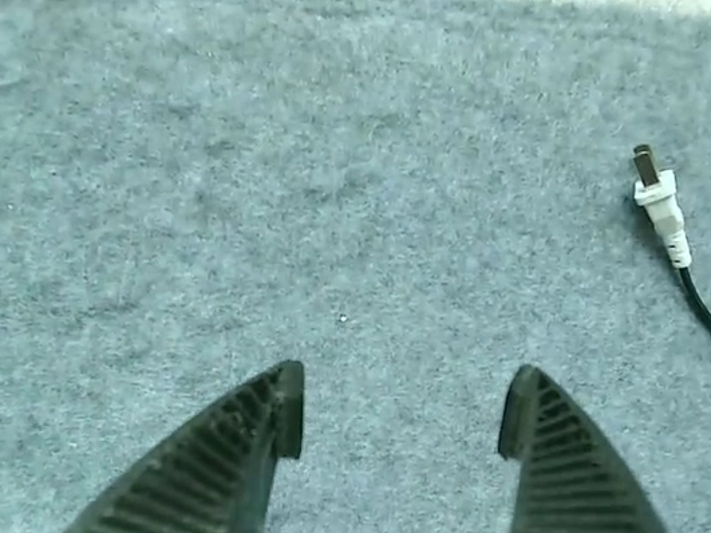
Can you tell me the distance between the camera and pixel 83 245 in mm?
217

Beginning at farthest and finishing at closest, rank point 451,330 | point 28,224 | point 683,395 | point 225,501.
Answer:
point 683,395, point 451,330, point 28,224, point 225,501

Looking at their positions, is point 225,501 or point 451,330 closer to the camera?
point 225,501

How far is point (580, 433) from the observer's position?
0.338 feet

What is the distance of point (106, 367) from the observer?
0.722 ft

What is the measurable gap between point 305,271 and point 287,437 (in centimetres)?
12.3

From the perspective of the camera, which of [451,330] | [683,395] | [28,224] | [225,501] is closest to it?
[225,501]

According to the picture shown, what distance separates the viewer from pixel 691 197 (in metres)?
0.26

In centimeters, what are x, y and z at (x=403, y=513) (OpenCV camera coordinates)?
(1.9, 9.9, 24.3)

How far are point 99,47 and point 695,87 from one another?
0.789 feet

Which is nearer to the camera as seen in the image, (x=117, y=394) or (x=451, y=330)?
(x=117, y=394)

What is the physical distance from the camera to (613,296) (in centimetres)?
25.5

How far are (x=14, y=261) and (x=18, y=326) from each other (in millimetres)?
23

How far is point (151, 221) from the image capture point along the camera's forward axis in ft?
0.73

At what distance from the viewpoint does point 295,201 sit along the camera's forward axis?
0.756 feet

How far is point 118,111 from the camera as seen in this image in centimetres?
21.8

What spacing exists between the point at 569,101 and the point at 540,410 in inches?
6.94

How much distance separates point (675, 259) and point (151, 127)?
0.22m

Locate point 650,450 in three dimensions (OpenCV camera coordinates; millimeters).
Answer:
(126, 79, 261)

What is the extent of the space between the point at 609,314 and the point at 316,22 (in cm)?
16.7

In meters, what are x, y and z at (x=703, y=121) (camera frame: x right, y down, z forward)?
(0.148, -0.062, 0.261)

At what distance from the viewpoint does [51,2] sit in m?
0.21

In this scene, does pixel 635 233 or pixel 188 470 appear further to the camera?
pixel 635 233
